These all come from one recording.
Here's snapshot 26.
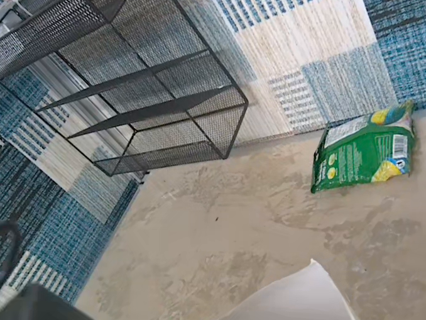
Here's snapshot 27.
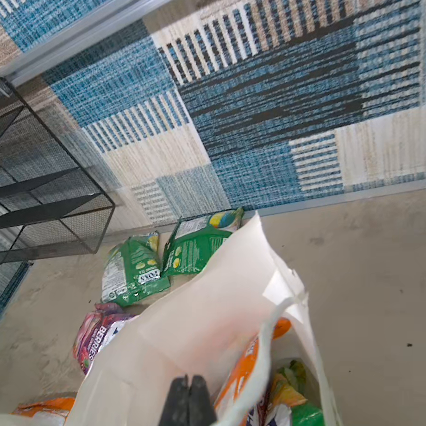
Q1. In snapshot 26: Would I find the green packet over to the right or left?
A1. right

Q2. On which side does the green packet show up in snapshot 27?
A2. left

